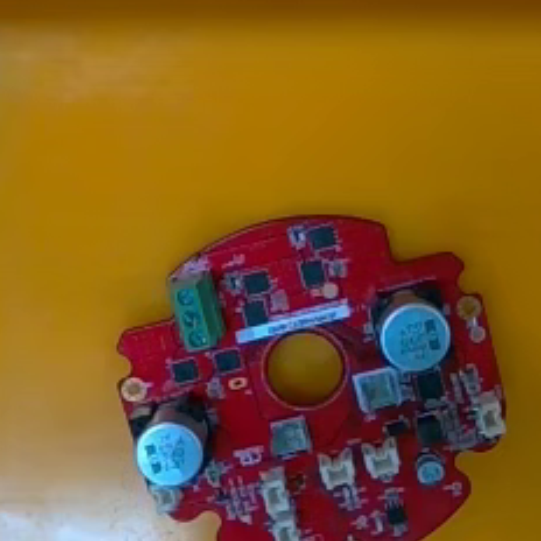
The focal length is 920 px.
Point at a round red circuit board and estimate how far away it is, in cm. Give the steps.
Pixel: (308, 385)
Endpoints: (135, 437), (493, 350)
Apparent size = √((493 - 135)² + (437 - 350)²) = 368 px
Real size ≈ 8.8 cm
Depth = focal length × real size / apparent size = 920 × 8.8 / 368 = 22.0 cm
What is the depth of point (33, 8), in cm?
20.3
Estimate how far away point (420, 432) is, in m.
0.22
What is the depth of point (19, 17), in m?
0.20
